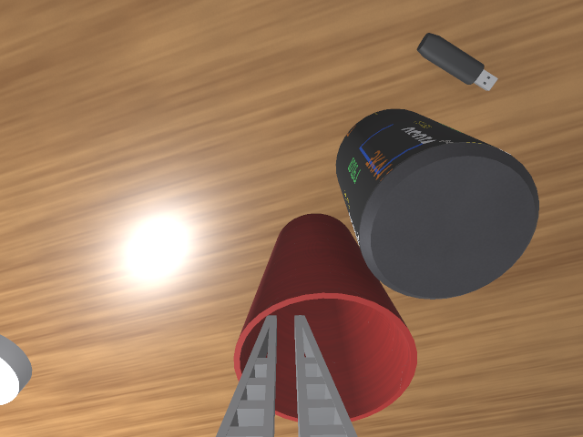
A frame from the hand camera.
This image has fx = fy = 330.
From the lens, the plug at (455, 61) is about 19.9 centimeters away.
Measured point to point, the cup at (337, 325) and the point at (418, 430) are 22.9 centimeters apart.
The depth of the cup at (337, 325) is 23.4 centimeters.
